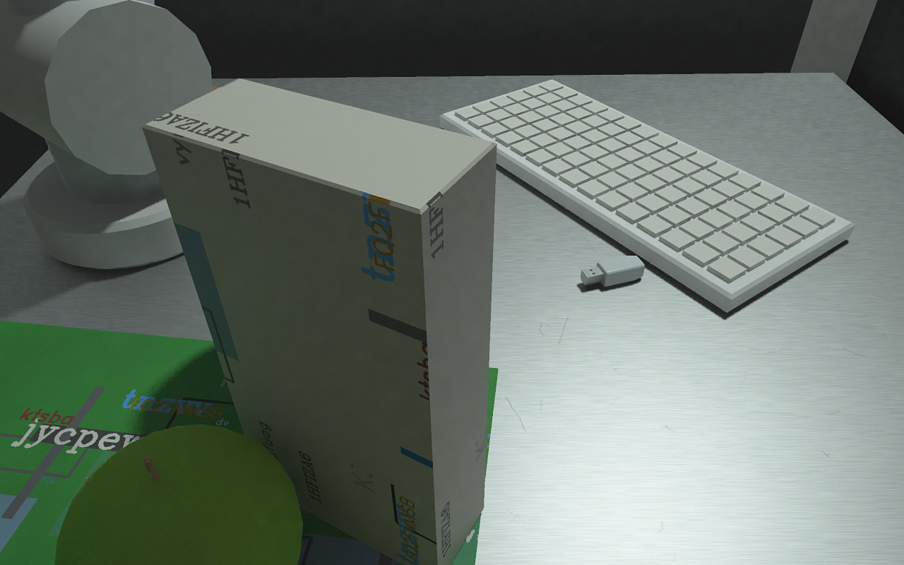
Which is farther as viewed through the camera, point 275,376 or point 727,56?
point 727,56

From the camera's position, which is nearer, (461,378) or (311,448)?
(461,378)

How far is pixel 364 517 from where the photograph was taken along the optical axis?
0.267 m

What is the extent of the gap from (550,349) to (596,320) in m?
0.038

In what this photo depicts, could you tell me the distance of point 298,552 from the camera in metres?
0.243

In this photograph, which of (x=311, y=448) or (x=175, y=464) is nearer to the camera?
(x=175, y=464)

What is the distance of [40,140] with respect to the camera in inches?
95.77

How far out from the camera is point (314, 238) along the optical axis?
180 mm

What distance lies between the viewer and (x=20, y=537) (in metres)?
0.286

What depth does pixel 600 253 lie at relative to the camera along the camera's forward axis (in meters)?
0.442

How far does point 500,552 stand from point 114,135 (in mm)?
313

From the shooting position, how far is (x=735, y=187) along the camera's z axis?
472 mm

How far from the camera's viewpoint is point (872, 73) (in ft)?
2.125

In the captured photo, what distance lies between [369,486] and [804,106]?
56.0 cm

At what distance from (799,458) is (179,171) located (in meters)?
0.296

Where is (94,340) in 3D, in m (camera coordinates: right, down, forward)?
(-0.205, 0.033, 0.381)

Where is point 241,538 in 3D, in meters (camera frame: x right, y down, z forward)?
(-0.069, 0.083, 0.217)
